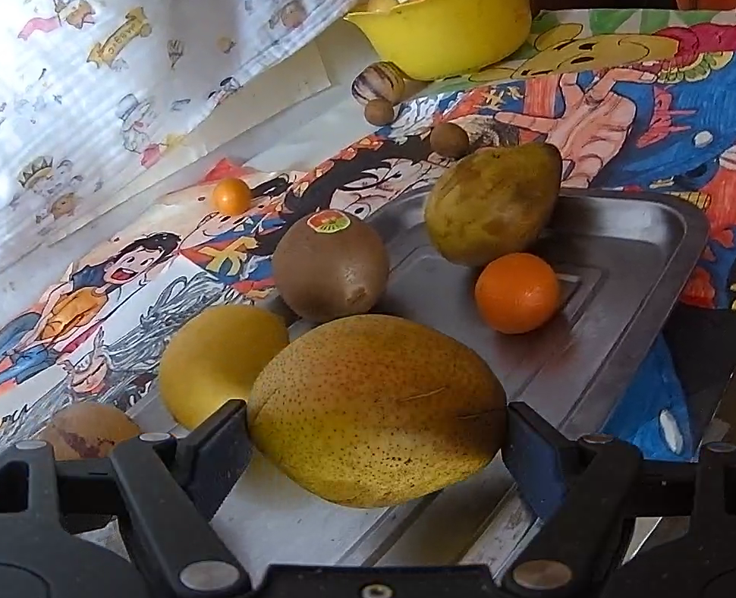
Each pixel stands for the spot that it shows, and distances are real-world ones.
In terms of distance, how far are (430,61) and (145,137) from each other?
0.30 m

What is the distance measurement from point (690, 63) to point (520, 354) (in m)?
0.23

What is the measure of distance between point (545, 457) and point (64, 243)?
1.783 feet

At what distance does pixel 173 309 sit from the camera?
0.38m

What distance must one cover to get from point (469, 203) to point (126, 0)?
405mm

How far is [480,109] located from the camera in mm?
437

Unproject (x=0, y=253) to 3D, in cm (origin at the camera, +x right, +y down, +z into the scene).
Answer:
(-33.5, -3.9, 43.9)

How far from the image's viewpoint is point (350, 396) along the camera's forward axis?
11.9 cm

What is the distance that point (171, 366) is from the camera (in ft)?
0.77

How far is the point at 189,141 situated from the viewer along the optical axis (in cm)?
56.0

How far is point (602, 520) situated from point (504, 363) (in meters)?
0.16

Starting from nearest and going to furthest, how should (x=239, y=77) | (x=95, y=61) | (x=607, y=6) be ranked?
(x=95, y=61)
(x=239, y=77)
(x=607, y=6)

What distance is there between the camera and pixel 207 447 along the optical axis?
0.11 m

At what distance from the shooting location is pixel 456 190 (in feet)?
0.82

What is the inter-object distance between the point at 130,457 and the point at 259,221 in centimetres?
37.8

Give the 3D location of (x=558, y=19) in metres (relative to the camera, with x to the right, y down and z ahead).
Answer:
(0.226, -0.332, 0.593)

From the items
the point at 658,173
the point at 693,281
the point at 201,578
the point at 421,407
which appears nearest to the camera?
the point at 201,578

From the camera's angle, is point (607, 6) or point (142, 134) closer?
point (142, 134)

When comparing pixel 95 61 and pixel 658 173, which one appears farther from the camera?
pixel 95 61

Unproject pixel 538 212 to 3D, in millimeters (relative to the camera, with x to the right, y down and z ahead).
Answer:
(78, -39, 252)

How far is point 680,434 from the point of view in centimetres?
15.8

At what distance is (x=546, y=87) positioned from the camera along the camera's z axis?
1.284 ft

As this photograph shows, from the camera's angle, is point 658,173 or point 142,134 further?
point 142,134
